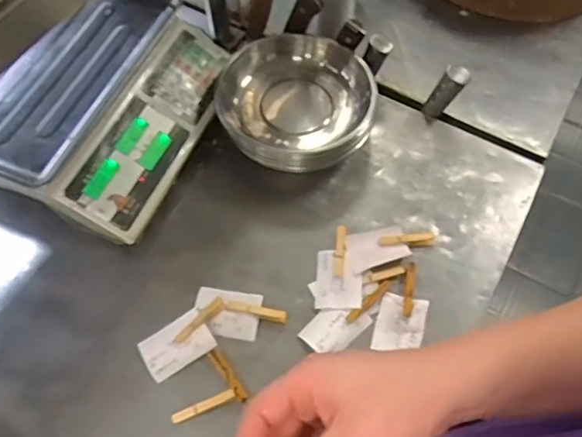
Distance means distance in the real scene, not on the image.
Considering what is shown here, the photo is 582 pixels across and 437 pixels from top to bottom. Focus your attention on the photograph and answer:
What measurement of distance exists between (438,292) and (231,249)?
0.862 feet

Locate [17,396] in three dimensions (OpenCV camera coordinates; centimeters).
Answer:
(-30.1, 19.5, 61.1)

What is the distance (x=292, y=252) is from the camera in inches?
27.52

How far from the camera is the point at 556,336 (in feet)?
1.070

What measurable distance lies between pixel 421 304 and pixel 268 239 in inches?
8.15

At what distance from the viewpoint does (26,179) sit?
0.615m

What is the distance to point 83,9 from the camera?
2.511 ft

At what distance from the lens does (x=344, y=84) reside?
78.2 centimetres

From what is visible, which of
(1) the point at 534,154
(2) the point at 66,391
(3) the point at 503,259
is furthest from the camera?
(1) the point at 534,154

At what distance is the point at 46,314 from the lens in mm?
653

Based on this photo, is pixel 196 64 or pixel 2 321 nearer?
pixel 2 321

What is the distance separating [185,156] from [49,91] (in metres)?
0.181

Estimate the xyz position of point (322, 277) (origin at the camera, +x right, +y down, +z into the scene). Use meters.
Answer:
(0.039, 0.073, 0.675)

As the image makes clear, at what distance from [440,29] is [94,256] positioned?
0.640 metres

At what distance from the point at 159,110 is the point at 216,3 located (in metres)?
0.204

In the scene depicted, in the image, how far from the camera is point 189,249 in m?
0.701

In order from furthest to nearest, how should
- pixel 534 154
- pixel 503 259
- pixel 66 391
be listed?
pixel 534 154, pixel 503 259, pixel 66 391

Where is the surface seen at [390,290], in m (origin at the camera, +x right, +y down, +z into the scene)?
(0.123, 0.089, 0.673)

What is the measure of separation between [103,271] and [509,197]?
1.763 feet

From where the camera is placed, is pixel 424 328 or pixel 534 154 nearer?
pixel 424 328

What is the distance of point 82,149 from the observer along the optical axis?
2.194 ft

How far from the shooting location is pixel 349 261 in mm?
678
